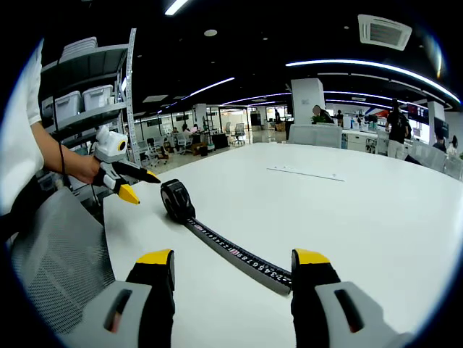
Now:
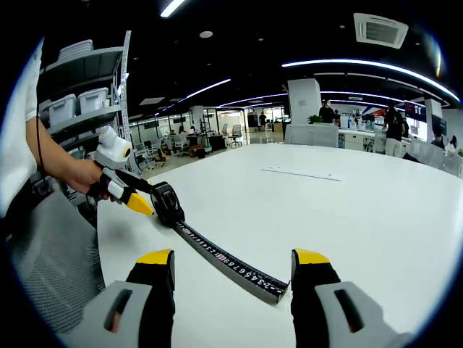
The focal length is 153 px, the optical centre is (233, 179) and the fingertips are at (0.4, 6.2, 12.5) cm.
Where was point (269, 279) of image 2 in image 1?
[281, 271]
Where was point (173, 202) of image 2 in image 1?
[185, 199]
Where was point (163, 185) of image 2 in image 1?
[174, 183]
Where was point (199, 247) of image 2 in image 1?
[211, 243]
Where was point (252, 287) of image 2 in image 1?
[265, 279]
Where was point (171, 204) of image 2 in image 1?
[183, 201]
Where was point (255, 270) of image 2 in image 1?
[268, 264]
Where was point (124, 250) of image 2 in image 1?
[134, 247]
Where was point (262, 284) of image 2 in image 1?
[275, 276]
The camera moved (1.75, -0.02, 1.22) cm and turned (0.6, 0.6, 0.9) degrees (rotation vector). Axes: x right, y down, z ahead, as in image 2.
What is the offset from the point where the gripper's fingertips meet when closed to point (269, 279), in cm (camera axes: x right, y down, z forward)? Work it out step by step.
Match in image 1: (281, 271)
Lens distortion: too large to triangulate
Depth by eye ≈ 14.7 cm
Right of the camera ≈ 4.1 cm
Down from the camera ≈ 11.5 cm
Offset = (right, down, depth) - fingertips = (4.1, 11.5, 14.7) - (0.4, 6.2, 12.5) = (3.7, 5.3, 2.2) cm
If I closed now, would that point be between the fingertips? no
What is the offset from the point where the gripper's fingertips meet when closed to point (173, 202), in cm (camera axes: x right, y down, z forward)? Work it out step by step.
Match in image 1: (185, 199)
Lens distortion: too large to triangulate
Depth by eye ≈ 28.6 cm
Right of the camera ≈ -11.9 cm
Down from the camera ≈ 4.6 cm
Offset = (right, down, depth) - fingertips = (-11.9, 4.6, 28.6) - (0.4, 6.2, 12.5) = (-12.3, -1.6, 16.1) cm
If I closed now, would that point be between the fingertips? no
